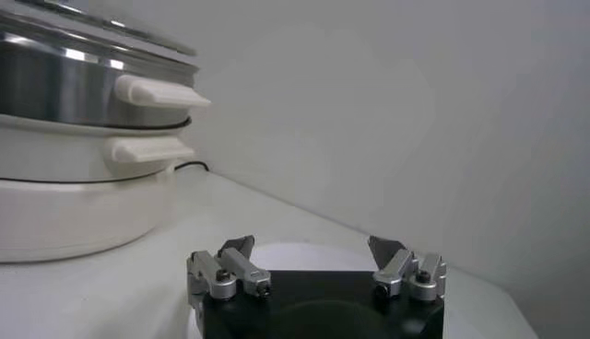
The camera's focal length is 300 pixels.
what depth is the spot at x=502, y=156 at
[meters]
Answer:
0.504 m.
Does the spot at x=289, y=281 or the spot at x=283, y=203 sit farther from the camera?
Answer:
The spot at x=283, y=203.
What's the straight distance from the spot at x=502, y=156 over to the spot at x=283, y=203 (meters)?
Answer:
0.411 m.
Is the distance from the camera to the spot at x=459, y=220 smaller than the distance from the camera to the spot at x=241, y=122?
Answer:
Yes.
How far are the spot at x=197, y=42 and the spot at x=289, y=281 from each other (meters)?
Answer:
0.642 m.
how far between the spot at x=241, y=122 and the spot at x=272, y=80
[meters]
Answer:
0.113 m.
